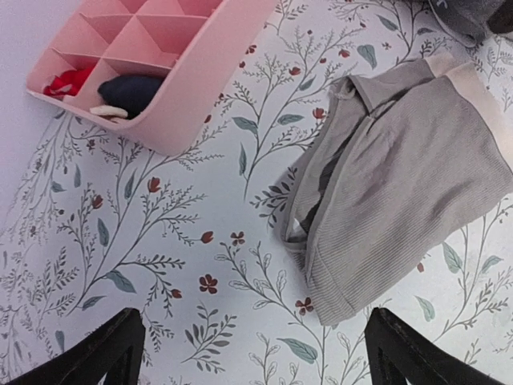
To center the pink divided tray seen at (139, 36) on the gripper's axis, what sideways and vertical motion is required?
Answer:
Left by 4.8 inches / up by 5.1 inches
How far in the gripper's pointing direction does the ribbed grey cloth seen at (406, 164) lie beyond the fingertips?
Answer:
5.2 inches
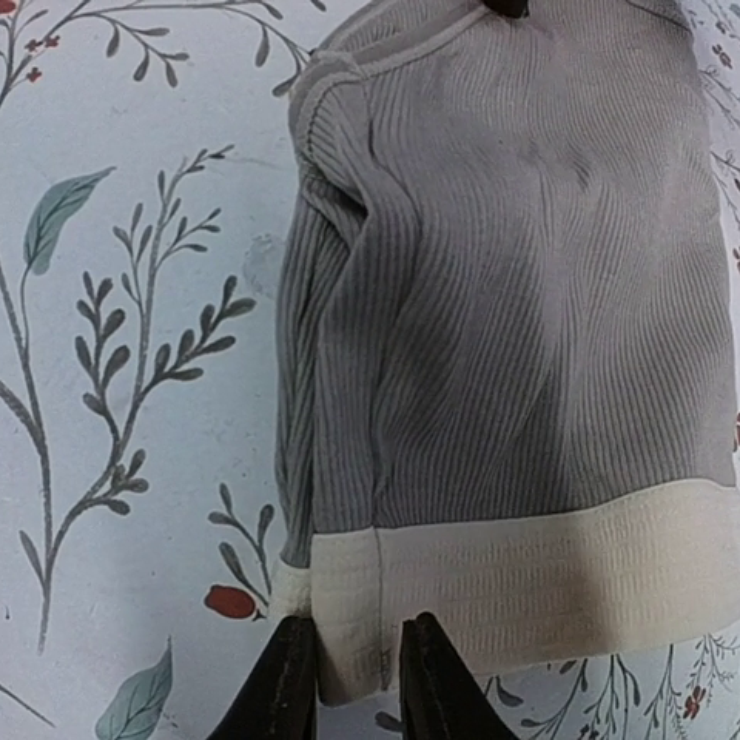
To center the ribbed grey cloth seen at (504, 338) on the gripper's axis, what sideways and vertical motion is required?
Answer:
Right by 1.2 inches / up by 1.8 inches
How far in the gripper's pointing direction does the ribbed grey cloth seen at (504, 338) lie beyond the fingertips?
Answer:
1.5 inches
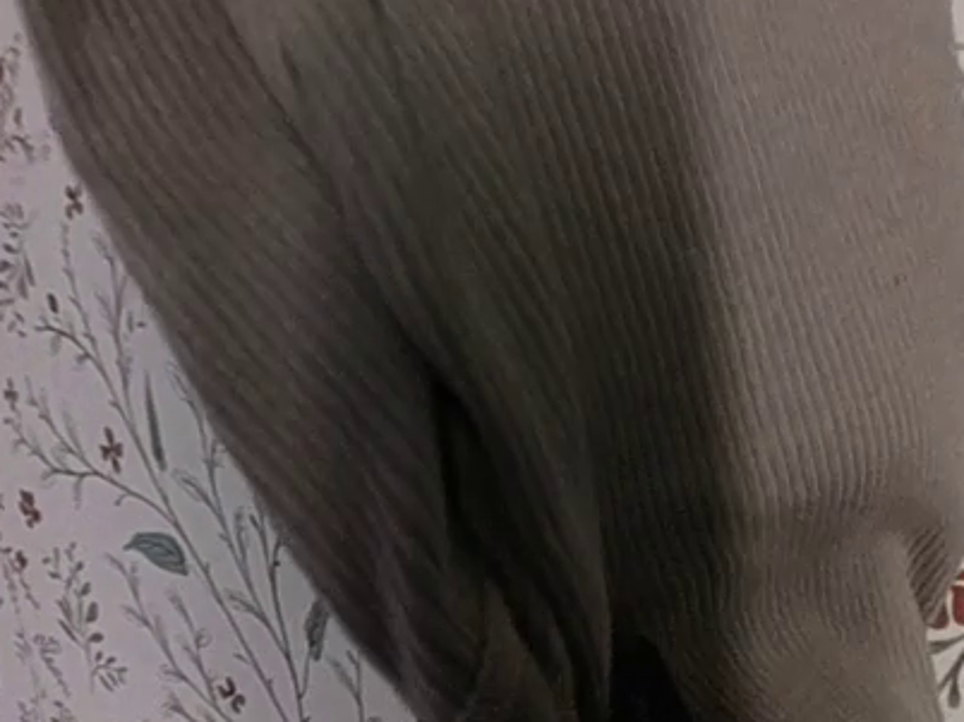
To center the ribbed grey cloth seen at (516, 128) on the gripper's axis, what sideways and vertical motion is required?
Answer:
Left by 0.2 inches / up by 2.3 inches
How far in the gripper's pointing direction does the ribbed grey cloth seen at (516, 128) lie beyond the fingertips?
Answer:
1.2 inches
